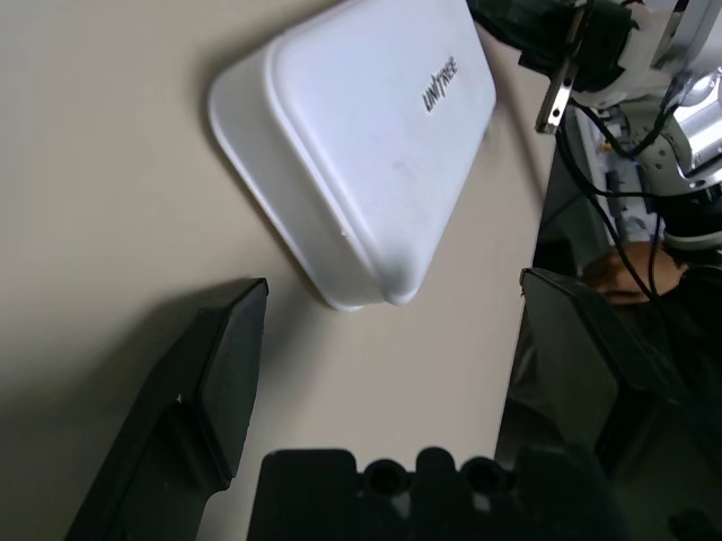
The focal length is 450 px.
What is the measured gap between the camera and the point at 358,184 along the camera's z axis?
0.129m

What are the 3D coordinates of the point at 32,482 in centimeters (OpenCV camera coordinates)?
(-6.0, 3.8, 8.1)

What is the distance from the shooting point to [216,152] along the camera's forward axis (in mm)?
122

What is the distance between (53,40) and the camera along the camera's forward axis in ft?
0.297

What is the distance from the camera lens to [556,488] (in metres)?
0.060

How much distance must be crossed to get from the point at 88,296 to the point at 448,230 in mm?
193

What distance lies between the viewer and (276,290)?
13.6 centimetres

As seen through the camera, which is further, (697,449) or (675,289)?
(675,289)

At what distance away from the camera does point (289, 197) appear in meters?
0.128

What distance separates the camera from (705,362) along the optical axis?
0.414 metres

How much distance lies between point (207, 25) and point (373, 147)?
0.190 ft

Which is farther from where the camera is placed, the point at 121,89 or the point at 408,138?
the point at 408,138

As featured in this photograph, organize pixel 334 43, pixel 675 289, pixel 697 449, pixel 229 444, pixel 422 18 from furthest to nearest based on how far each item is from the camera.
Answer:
pixel 675 289, pixel 422 18, pixel 334 43, pixel 229 444, pixel 697 449

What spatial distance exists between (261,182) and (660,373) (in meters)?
0.104

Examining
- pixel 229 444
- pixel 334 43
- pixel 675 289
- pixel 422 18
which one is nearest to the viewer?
pixel 229 444

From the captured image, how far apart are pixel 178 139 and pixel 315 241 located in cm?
4.7

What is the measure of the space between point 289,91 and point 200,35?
0.115ft

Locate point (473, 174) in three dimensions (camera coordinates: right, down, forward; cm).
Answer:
(7.5, -6.6, 29.6)

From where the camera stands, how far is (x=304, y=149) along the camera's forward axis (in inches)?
4.60

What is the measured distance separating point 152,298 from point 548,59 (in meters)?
0.300

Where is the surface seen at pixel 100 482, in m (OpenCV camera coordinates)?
(-0.038, 0.031, 0.065)

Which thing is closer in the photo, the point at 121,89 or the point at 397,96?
the point at 121,89

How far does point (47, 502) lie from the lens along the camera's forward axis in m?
0.082
